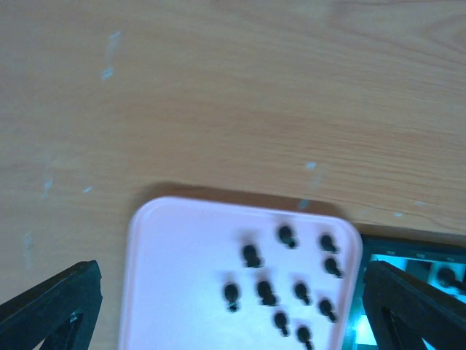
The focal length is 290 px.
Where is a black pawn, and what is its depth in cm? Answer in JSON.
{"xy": [325, 308], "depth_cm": 28.8}
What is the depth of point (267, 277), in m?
0.28
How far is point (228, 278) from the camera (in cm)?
28.3
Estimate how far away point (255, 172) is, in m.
0.27
